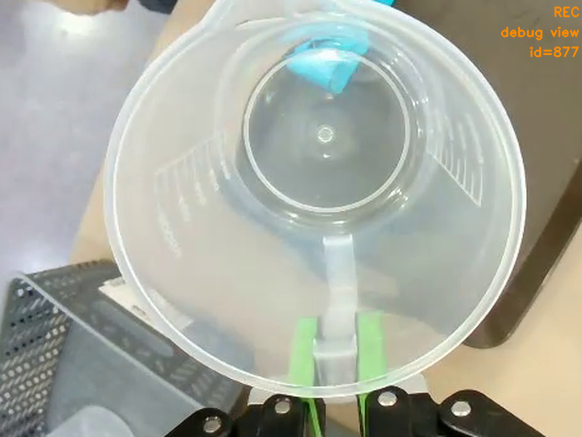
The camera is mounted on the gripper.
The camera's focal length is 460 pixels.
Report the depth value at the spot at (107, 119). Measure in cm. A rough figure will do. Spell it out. One hundred forty-four centimetres
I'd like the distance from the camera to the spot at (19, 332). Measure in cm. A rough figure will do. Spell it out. Thirty-eight centimetres
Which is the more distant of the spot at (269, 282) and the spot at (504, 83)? The spot at (504, 83)
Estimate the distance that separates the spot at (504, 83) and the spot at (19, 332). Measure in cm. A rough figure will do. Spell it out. Fifty centimetres
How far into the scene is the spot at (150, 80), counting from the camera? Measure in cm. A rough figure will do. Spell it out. Ten centimetres
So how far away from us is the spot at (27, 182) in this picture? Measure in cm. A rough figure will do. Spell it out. One hundred fifty-six centimetres
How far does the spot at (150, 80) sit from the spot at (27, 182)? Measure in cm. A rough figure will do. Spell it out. One hundred seventy-six centimetres
